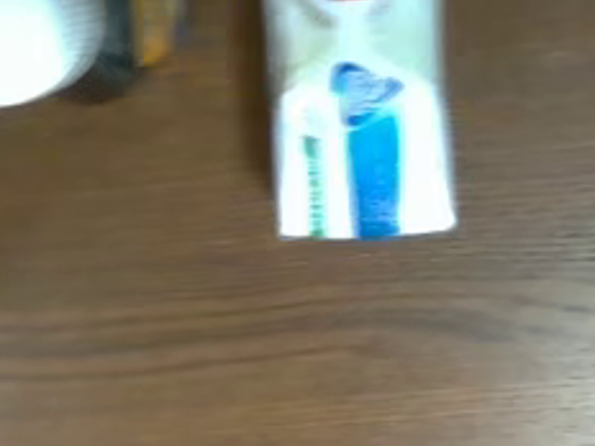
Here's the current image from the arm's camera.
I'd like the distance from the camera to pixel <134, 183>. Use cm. approx. 26.9 centimeters
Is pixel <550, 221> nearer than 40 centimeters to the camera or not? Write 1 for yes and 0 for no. 1
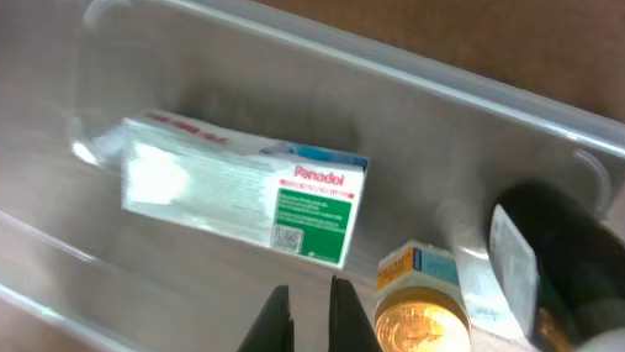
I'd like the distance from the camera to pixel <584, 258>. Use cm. approx. 13.8 centimeters
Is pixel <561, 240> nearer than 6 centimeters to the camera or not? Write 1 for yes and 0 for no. 0
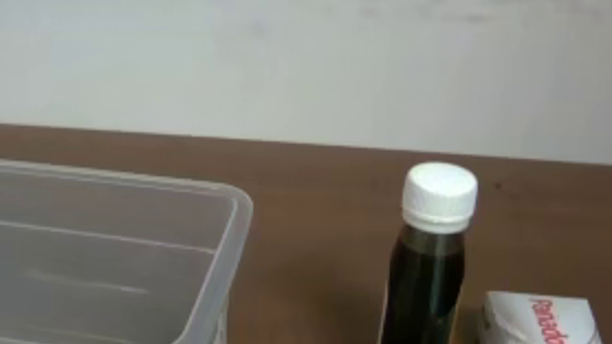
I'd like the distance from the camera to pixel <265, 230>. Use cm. approx. 49.5 centimeters
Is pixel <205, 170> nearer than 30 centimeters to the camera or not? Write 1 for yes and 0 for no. 0
